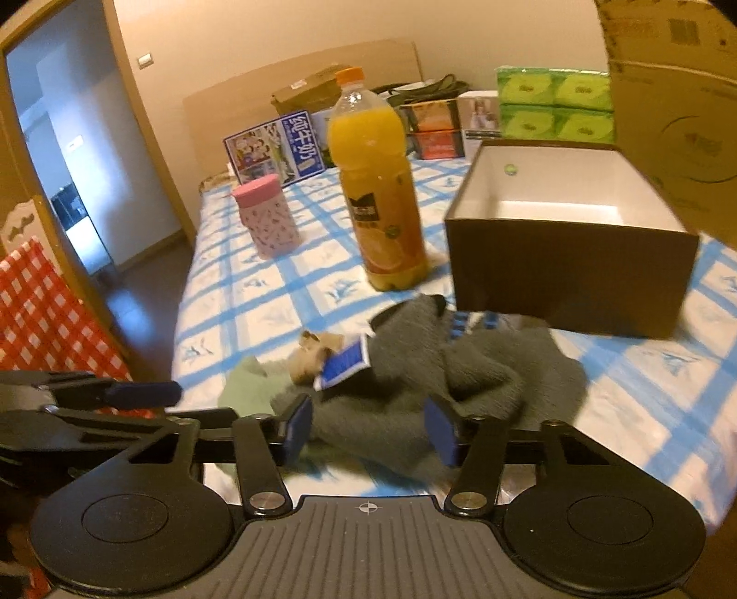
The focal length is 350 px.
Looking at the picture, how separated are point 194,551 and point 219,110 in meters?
1.878

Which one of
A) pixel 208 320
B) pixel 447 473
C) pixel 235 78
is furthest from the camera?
pixel 235 78

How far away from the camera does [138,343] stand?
5.369ft

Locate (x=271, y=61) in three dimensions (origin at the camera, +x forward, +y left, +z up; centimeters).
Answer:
(138.8, 50.6, 134.1)

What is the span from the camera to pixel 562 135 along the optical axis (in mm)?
549

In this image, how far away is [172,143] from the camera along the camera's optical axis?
143.4cm

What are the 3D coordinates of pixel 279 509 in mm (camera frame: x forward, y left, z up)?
(59, 17, -38)

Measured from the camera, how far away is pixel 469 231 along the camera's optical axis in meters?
0.282

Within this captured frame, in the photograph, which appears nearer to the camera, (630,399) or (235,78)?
(630,399)

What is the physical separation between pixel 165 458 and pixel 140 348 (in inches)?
76.22

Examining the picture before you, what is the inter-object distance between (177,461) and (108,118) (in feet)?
10.577

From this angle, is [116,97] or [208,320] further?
[116,97]

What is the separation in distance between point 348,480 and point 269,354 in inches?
7.62

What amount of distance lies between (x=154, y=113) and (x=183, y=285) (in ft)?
3.666

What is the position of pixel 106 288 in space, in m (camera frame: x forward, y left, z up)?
(2.509, 2.425, 0.261)

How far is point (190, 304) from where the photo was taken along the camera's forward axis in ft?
1.788

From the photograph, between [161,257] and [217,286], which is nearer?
[217,286]

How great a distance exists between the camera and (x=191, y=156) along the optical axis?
1.509 meters

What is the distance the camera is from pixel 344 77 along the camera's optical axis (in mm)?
305

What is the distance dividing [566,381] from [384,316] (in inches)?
7.61

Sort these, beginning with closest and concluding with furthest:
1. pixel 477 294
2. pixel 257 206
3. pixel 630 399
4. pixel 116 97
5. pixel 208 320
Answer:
1. pixel 630 399
2. pixel 477 294
3. pixel 208 320
4. pixel 257 206
5. pixel 116 97

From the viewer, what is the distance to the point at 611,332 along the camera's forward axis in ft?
0.913

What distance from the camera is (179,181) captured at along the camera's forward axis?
5.093 ft
